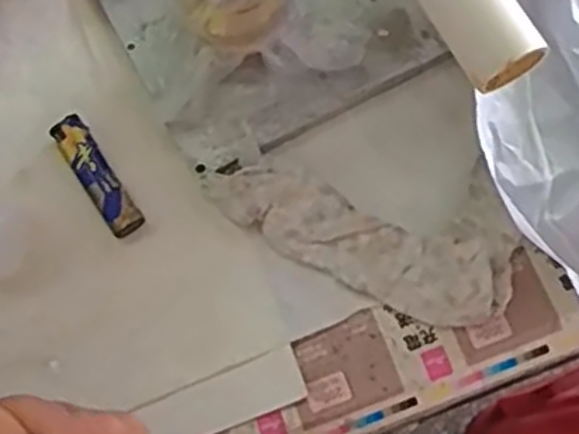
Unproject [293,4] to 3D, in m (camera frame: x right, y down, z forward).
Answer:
(0.002, -0.133, 0.516)

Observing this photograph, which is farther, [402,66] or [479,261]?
[402,66]

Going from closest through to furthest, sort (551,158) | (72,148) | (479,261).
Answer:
(551,158)
(479,261)
(72,148)

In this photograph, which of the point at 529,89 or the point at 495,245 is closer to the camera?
the point at 529,89

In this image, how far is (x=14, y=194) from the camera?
19.48 inches

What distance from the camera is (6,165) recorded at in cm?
50.3

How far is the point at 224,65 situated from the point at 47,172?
0.405 feet

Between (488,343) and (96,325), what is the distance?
0.22 metres

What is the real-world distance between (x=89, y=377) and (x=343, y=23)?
0.852 feet

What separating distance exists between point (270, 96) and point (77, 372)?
194 millimetres

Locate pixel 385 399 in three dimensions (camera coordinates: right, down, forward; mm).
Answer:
(52, 99, 458)

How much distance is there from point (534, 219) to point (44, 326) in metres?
0.27

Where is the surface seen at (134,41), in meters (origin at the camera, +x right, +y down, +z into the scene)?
(-0.098, -0.111, 0.524)

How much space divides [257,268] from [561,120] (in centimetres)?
18.8

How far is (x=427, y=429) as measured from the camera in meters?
1.12

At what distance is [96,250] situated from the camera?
0.49 meters

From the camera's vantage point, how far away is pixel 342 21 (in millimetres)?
518

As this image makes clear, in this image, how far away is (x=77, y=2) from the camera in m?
0.54

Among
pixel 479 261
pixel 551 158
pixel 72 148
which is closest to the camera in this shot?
pixel 551 158

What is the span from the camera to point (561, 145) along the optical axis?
1.324 feet

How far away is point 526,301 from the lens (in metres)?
0.47

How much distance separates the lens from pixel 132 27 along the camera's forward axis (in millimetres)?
526
